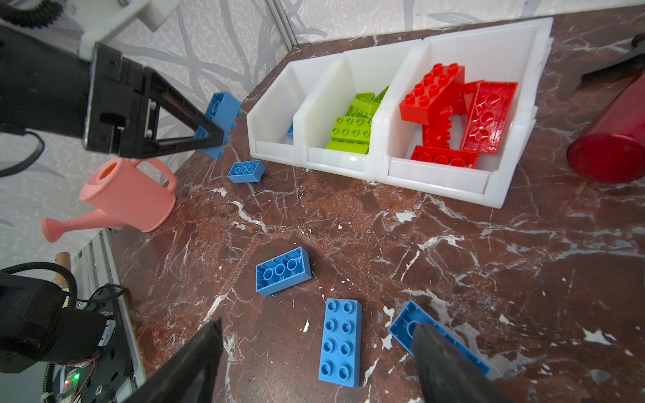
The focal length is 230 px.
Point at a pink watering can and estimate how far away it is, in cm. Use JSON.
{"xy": [128, 199], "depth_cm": 42.1}
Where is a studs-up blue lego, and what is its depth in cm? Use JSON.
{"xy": [341, 345], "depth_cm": 19.8}
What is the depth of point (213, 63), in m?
0.625
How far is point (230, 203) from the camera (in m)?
0.411
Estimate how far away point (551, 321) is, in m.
0.171
